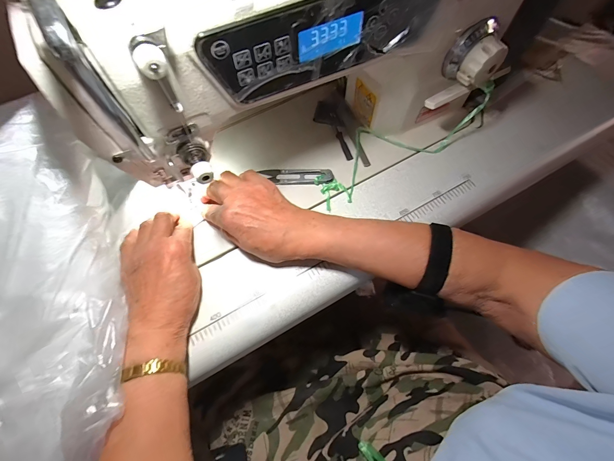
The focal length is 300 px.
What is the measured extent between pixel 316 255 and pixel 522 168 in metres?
0.355

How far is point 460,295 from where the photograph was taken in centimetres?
29.6

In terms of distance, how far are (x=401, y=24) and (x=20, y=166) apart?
0.341 m

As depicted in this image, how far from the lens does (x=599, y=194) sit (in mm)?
535

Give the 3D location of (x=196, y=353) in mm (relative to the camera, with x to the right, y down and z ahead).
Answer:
(-113, 125, 302)

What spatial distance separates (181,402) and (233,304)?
101mm

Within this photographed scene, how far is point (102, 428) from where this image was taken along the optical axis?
0.719 ft

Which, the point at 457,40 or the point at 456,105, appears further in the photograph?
the point at 456,105

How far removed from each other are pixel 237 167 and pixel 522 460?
0.417 m

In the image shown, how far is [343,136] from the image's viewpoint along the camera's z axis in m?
0.404

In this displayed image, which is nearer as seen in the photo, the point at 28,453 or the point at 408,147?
the point at 28,453

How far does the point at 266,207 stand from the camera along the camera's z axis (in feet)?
1.033

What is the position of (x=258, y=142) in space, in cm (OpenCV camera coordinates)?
(-7.0, -12.7, 42.7)

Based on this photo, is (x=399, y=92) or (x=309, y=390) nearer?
(x=399, y=92)

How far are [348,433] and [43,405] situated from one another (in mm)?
323

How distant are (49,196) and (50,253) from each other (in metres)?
0.051

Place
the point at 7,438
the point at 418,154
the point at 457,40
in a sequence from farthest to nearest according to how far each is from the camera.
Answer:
the point at 418,154 > the point at 457,40 > the point at 7,438

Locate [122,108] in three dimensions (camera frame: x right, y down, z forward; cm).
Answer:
(-12.8, -8.5, 20.6)

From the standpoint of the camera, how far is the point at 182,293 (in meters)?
0.286

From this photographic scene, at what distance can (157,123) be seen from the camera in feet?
0.739

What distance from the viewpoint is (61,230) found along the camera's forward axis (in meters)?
0.272

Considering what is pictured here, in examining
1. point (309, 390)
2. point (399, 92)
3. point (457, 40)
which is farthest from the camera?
point (309, 390)

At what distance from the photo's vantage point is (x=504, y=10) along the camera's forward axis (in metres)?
0.290
